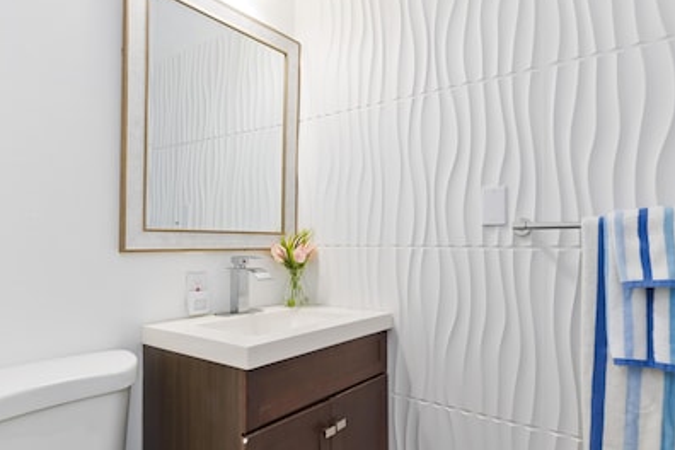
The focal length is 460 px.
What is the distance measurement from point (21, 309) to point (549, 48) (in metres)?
1.51

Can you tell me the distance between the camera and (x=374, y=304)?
163cm

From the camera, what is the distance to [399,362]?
154 cm

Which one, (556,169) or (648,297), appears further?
(556,169)

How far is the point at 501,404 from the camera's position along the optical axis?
1318mm

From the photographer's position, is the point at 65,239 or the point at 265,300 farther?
the point at 265,300

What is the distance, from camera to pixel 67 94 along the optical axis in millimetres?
1240

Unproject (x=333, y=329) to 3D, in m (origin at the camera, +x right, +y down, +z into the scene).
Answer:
(-0.01, 0.30, 1.30)

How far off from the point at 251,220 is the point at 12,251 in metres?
0.75

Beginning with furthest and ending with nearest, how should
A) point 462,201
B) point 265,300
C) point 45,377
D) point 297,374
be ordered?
1. point 265,300
2. point 462,201
3. point 297,374
4. point 45,377

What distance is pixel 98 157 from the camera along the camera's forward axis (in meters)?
1.30

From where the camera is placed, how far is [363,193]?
1667 millimetres

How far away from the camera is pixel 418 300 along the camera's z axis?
59.6 inches

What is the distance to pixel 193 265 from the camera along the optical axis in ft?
5.02

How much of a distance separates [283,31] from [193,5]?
0.45 metres

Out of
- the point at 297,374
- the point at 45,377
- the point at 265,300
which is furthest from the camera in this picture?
the point at 265,300

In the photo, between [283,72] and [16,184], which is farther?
[283,72]

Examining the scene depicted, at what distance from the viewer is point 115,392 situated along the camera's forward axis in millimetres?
1110

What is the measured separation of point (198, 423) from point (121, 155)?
761mm

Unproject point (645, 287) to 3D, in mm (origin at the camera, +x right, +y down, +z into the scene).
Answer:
(694, 142, 1018)

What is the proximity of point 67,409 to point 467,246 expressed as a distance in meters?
1.12

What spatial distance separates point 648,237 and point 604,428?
47 centimetres

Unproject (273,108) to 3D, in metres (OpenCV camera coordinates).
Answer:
(-0.24, -0.44, 1.80)
